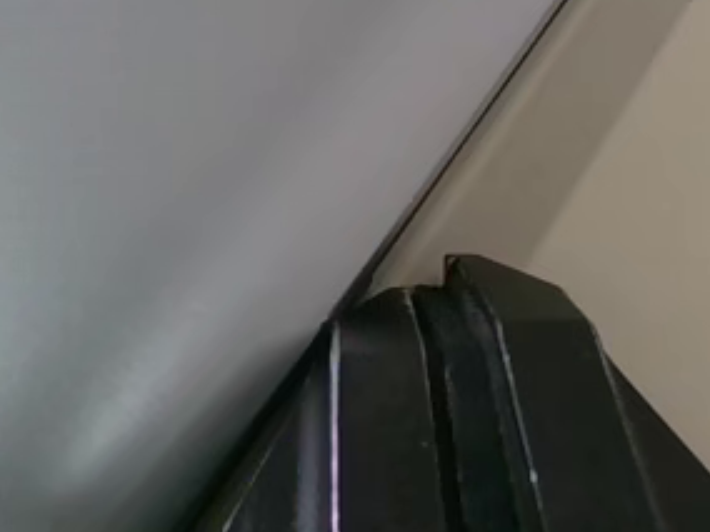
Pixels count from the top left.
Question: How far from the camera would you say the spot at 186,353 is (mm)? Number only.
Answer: 77

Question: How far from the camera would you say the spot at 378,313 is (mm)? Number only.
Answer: 78

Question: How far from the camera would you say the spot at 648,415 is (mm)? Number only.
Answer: 68

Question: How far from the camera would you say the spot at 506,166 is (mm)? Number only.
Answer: 107

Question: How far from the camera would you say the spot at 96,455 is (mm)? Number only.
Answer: 73

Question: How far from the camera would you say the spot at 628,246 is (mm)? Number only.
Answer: 106

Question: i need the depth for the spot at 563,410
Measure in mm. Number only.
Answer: 67

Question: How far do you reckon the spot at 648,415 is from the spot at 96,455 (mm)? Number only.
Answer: 40

